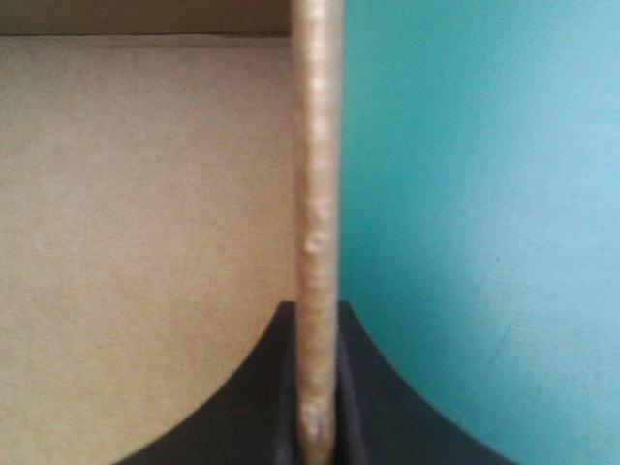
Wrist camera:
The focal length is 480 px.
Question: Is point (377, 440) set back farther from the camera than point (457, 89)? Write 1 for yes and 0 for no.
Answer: 0

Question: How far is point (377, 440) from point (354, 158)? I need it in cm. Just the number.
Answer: 28.5

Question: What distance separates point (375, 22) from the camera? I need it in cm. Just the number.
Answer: 37.3

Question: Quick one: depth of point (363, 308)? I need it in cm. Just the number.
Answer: 30.1

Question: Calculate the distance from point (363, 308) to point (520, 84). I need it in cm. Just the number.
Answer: 17.7

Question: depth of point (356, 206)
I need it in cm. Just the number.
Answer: 32.7

